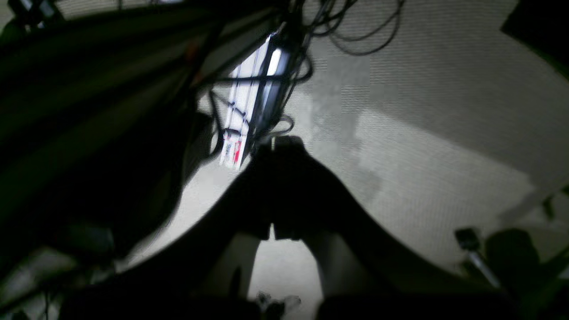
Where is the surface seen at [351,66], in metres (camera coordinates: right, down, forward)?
(0.134, -0.187, 0.487)

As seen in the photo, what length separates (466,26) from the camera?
16.74 inches

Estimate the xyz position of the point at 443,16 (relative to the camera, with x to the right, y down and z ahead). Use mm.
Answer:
(278, -252, 422)

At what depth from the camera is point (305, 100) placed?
1.770 ft

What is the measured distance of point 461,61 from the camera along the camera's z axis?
45.6cm

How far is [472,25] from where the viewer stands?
0.42m

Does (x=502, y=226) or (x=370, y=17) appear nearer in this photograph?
(x=370, y=17)

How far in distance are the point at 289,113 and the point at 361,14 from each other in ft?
0.77

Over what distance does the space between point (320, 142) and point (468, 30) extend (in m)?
0.35

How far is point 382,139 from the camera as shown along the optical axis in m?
0.57

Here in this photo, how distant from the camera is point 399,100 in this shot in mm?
513

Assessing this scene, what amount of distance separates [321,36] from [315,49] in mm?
24

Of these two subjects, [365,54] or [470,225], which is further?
[470,225]

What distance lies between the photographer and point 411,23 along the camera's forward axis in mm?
433

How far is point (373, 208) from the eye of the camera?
2.289 ft

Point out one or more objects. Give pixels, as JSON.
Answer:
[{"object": "metal frame post", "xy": [249, 102]}]
